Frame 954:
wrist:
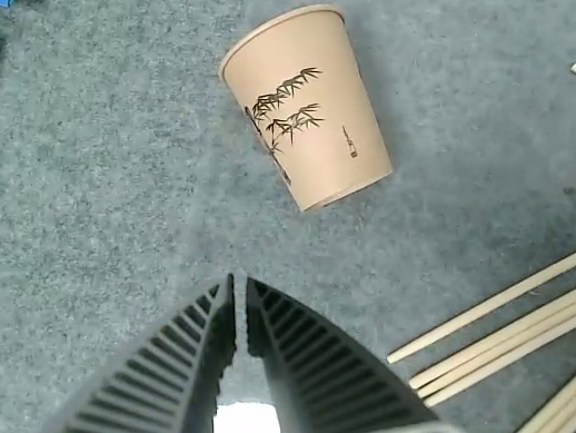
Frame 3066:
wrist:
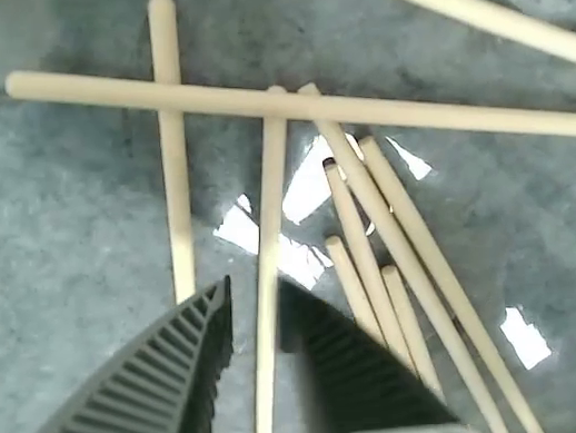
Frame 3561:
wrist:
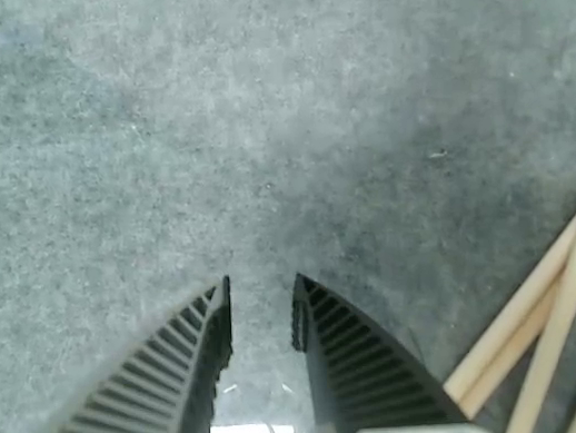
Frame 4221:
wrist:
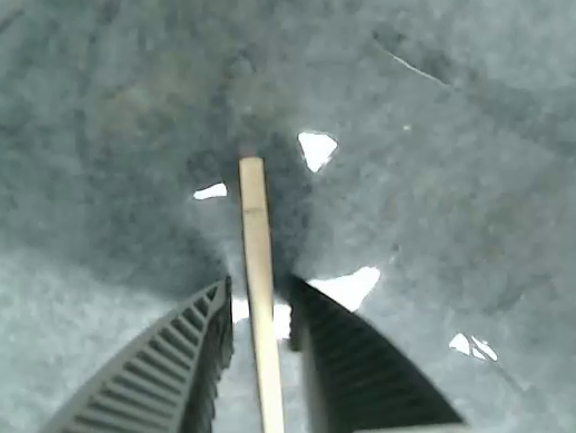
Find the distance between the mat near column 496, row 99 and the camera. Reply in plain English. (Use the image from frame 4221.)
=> Relative to the camera, the mat near column 496, row 99 sits at a depth of 4.1 inches.
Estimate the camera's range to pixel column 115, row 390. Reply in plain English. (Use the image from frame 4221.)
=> Pixel column 115, row 390 appears at a camera distance of 3.4 inches.
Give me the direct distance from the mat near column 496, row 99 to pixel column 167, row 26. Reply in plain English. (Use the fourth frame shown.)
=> distance from the mat near column 496, row 99 to pixel column 167, row 26 is roughly 2.6 inches
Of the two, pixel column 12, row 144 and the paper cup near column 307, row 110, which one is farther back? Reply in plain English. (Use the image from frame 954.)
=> For pixel column 12, row 144 versus the paper cup near column 307, row 110, the deeper object is pixel column 12, row 144.
